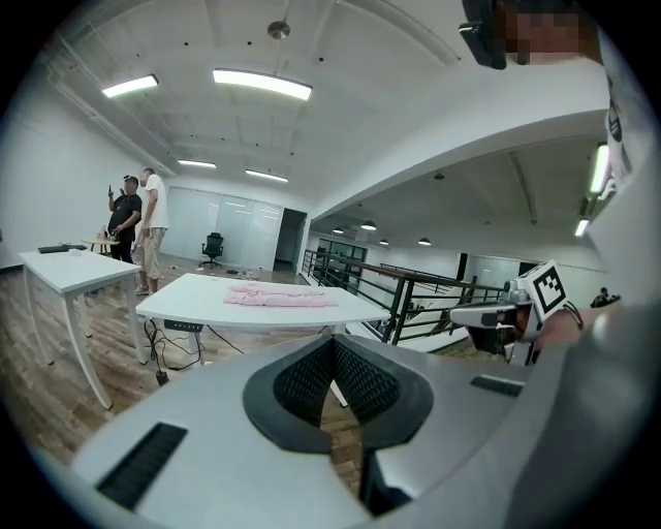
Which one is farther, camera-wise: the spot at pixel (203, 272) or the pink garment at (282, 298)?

The spot at pixel (203, 272).

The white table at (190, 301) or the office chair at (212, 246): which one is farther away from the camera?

The office chair.

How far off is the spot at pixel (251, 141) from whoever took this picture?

About 354 cm.

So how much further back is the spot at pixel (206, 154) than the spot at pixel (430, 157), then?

About 268 cm.

